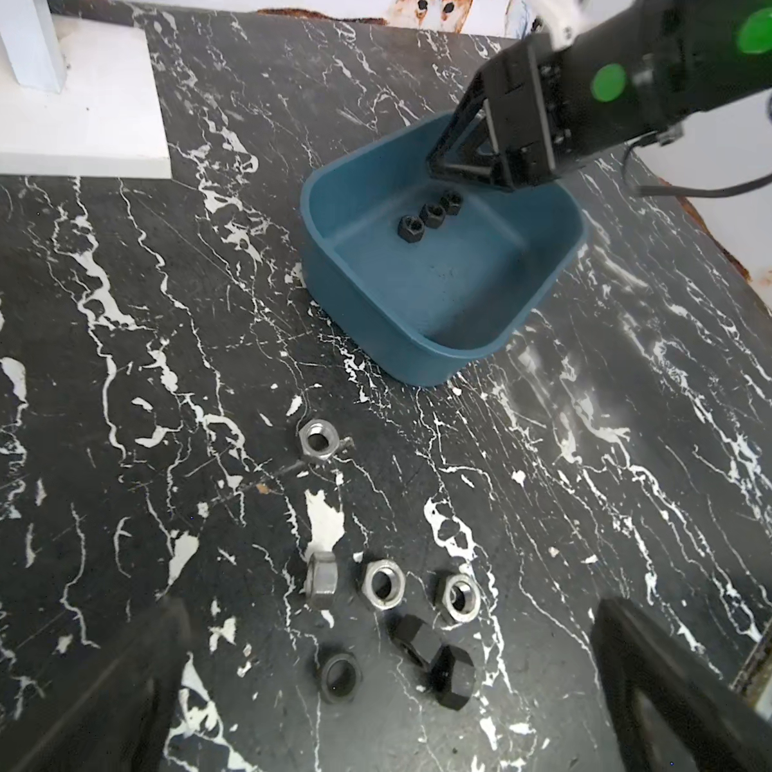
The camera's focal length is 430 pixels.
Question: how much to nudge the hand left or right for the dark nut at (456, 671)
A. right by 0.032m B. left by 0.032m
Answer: A. right by 0.032m

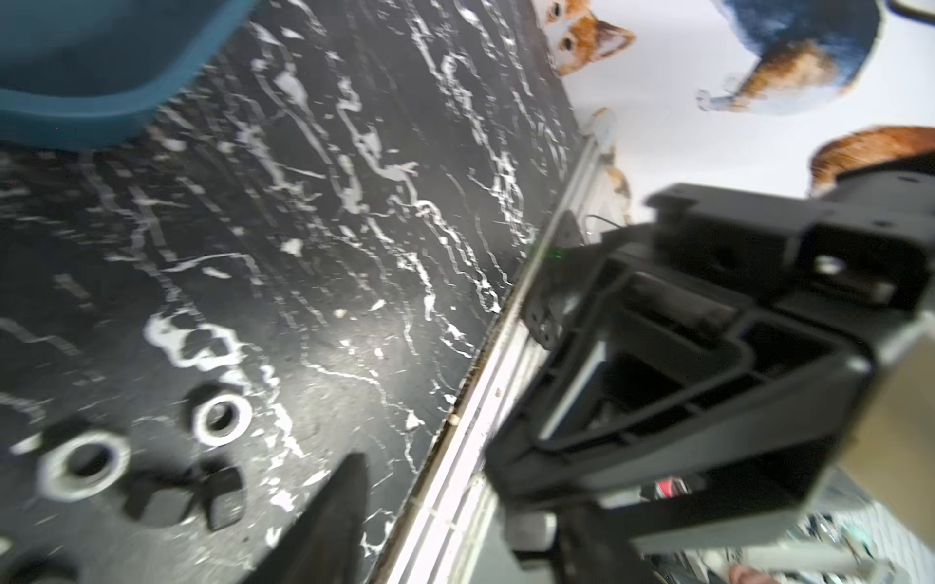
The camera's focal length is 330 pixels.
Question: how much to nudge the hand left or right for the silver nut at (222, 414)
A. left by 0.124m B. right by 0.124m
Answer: A. left by 0.124m

